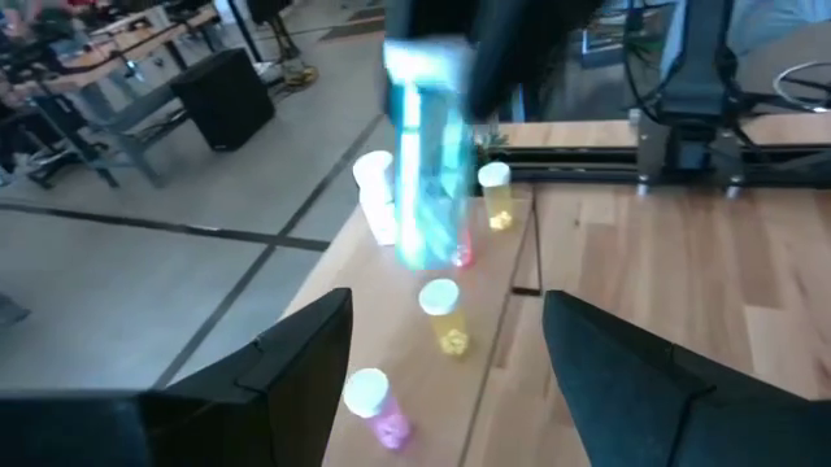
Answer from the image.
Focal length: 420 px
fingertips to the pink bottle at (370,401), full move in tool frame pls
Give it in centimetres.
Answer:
Left: 3.7 centimetres, down: 11.3 centimetres, forward: 9.4 centimetres
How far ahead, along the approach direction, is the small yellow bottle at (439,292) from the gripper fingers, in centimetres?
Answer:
15.7 centimetres
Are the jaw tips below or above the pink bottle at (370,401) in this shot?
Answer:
Above
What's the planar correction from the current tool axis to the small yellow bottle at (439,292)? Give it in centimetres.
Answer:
Right: 0.3 centimetres, down: 7.6 centimetres
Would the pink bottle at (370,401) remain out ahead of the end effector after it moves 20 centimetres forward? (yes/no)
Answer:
No
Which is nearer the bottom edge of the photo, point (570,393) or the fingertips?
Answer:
Point (570,393)
